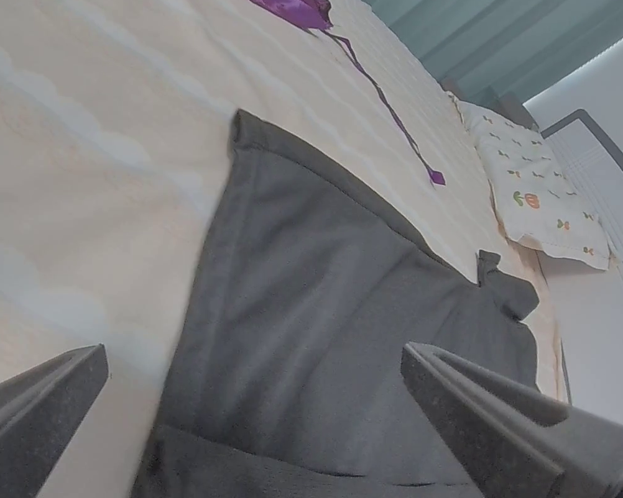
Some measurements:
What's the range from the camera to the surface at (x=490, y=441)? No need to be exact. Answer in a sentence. In camera coordinates, the surface at (x=490, y=441) has a depth of 6 cm.
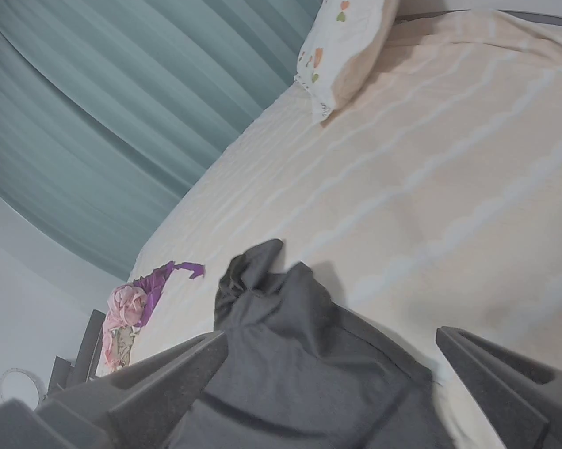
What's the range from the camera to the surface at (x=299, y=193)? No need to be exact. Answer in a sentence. In camera coordinates, the surface at (x=299, y=193) has a depth of 34 cm.
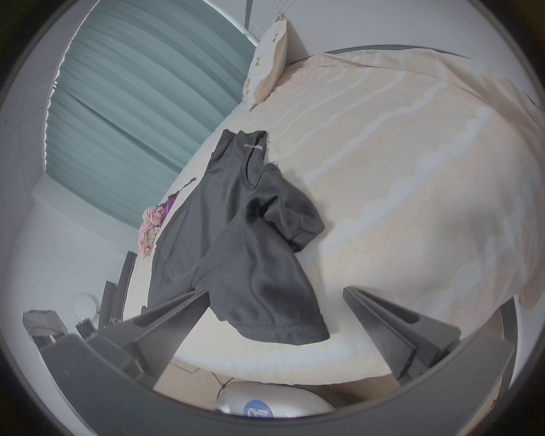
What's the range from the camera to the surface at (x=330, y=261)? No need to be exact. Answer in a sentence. In camera coordinates, the surface at (x=330, y=261) has a depth of 10 cm.
